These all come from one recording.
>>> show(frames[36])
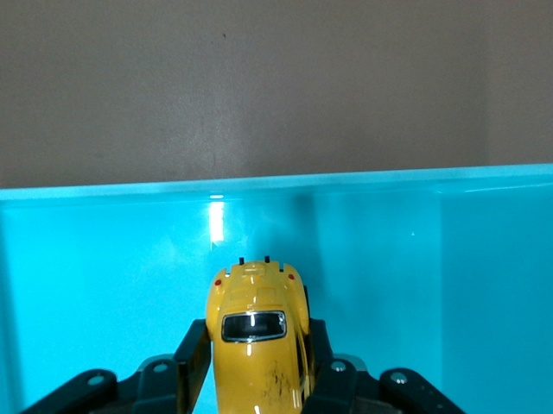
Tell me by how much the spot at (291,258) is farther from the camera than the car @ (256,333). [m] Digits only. 0.086
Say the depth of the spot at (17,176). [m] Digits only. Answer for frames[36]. 0.219
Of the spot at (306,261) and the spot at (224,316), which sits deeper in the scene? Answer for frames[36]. spot at (306,261)
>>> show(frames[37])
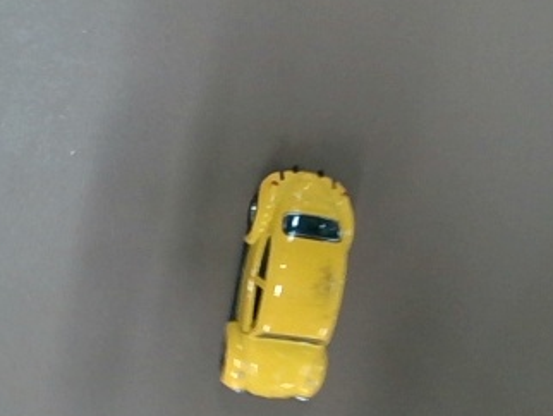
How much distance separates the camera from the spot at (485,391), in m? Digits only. 0.350
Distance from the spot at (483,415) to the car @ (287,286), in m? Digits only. 0.144
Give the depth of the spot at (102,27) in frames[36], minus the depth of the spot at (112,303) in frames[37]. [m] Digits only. -0.088
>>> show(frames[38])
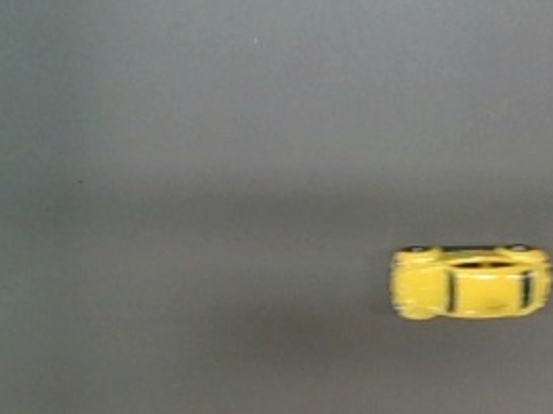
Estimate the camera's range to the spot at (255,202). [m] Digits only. 0.555
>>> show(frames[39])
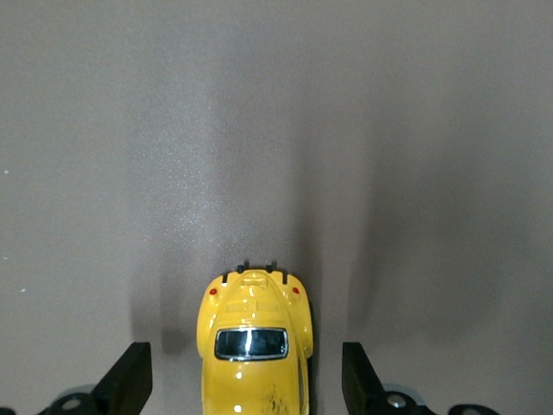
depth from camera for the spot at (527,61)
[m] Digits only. 0.149
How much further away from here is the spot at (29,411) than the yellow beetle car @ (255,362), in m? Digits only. 0.041
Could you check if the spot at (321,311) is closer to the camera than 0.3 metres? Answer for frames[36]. Yes
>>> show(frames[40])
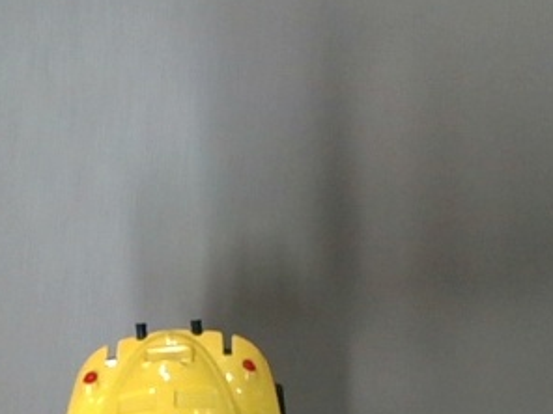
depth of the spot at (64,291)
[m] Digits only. 0.236
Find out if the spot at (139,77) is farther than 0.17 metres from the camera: Yes
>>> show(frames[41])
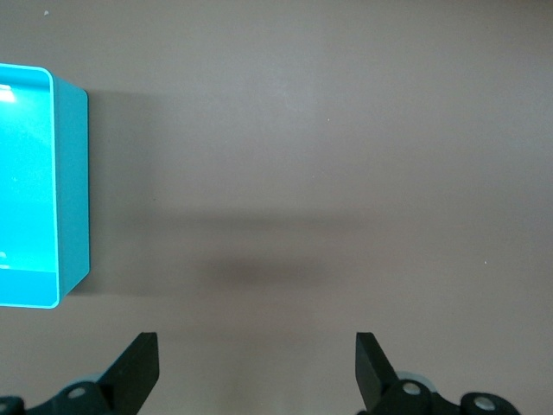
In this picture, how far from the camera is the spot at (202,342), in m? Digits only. 0.597
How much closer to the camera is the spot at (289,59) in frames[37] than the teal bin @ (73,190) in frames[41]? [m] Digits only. 0.179
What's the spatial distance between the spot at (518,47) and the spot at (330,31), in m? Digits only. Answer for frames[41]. 0.297
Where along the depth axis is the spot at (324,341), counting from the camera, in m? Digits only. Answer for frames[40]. 0.240
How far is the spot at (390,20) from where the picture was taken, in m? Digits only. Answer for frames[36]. 0.215
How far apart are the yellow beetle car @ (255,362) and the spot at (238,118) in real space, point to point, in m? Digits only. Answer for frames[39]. 0.094
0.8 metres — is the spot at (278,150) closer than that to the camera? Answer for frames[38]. Yes
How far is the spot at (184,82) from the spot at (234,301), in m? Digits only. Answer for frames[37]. 0.104
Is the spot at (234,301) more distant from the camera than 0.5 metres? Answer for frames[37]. No
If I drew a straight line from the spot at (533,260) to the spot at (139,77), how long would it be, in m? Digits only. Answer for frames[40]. 0.140
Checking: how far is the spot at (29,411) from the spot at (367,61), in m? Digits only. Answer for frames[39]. 0.215
